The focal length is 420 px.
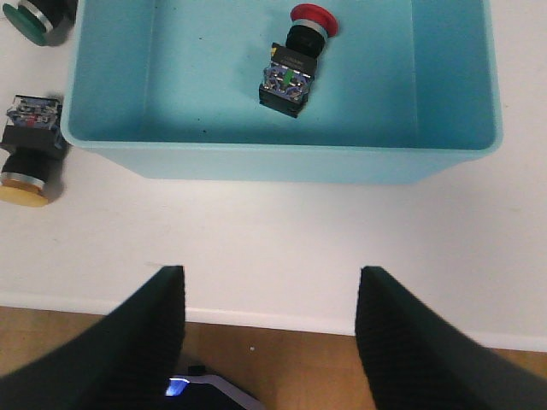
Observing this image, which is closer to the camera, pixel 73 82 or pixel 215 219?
pixel 73 82

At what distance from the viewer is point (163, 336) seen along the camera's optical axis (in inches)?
3.10

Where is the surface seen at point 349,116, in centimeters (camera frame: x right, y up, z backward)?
(6.2, 6.2, -33.5)

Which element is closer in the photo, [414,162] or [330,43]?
[414,162]

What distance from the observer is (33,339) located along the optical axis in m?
0.967

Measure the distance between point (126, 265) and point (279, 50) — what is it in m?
0.196

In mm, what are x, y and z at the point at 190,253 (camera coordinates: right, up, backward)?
(-61, -44, -318)

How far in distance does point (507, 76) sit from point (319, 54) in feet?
0.521

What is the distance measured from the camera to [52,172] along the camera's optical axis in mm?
330

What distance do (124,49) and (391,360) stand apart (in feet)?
0.951

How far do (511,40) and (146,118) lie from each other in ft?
1.014

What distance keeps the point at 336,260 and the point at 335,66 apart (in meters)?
0.157

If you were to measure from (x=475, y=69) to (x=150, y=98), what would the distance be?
23.3 cm

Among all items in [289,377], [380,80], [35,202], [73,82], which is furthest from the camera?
[289,377]

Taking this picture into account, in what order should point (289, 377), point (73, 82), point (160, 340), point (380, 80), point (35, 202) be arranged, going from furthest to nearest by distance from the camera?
point (289, 377)
point (380, 80)
point (35, 202)
point (73, 82)
point (160, 340)

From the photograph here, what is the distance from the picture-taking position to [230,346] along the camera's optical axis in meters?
0.993

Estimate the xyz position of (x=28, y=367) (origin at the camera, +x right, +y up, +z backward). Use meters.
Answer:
(-0.038, -0.027, -0.067)

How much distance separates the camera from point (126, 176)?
33.0cm

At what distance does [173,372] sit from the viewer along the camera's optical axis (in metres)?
0.088

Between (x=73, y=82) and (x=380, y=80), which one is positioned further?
(x=380, y=80)

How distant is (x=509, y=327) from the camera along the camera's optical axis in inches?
12.16

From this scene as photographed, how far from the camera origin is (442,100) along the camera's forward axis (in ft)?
0.954

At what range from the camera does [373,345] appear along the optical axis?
94mm
